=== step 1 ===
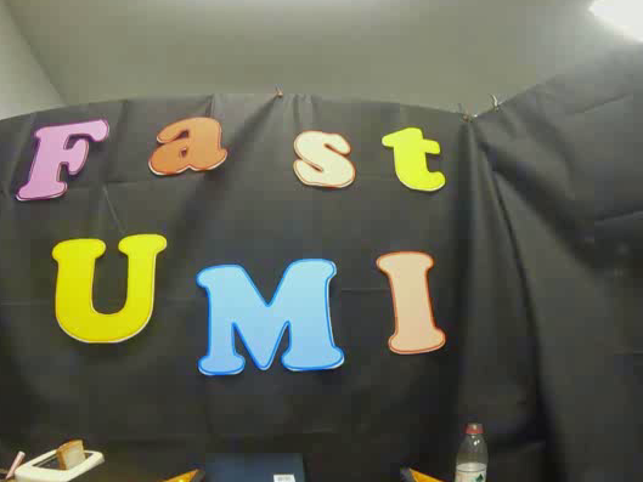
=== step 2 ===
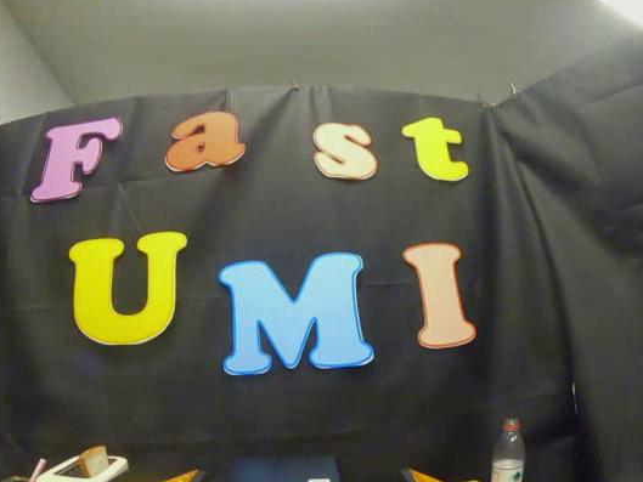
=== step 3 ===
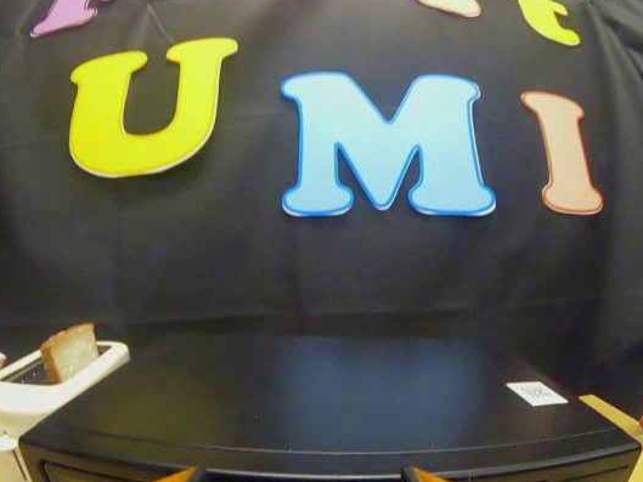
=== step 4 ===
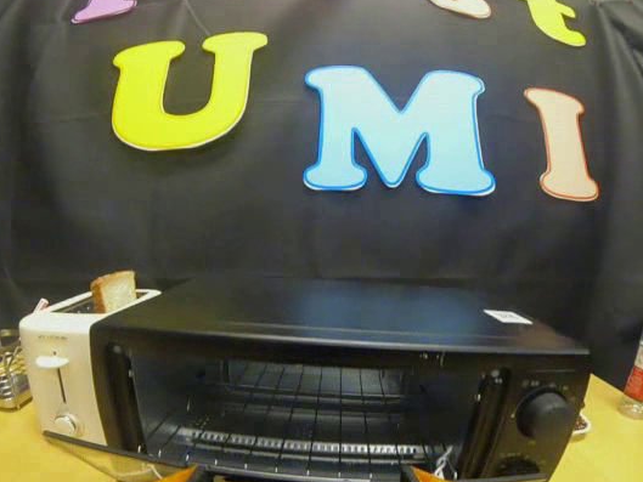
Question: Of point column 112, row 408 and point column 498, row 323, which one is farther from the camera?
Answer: point column 498, row 323

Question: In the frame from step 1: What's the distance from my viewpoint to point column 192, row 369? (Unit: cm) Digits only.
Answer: 82.0

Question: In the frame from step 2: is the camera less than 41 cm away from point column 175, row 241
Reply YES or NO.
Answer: NO

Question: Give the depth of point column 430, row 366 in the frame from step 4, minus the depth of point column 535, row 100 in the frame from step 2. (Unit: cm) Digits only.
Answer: -79.4

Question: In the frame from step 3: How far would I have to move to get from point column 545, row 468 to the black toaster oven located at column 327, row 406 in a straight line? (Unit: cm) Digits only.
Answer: 12.4

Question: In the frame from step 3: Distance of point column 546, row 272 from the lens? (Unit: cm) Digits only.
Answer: 63.0

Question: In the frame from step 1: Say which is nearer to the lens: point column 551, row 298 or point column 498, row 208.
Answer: point column 551, row 298

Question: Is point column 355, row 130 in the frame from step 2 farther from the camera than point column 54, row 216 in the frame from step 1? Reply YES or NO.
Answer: YES

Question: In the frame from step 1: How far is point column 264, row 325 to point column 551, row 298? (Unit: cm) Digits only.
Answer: 69.7

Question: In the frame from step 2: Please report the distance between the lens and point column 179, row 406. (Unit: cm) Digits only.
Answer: 75.9

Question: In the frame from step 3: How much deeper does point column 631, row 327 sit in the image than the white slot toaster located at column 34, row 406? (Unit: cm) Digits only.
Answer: 40.7

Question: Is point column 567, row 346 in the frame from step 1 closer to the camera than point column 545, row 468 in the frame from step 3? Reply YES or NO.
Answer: NO

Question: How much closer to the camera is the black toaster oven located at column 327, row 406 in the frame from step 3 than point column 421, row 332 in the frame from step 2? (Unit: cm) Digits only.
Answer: 70.4

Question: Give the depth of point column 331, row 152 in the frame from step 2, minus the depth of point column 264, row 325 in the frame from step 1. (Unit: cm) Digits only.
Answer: 20.3

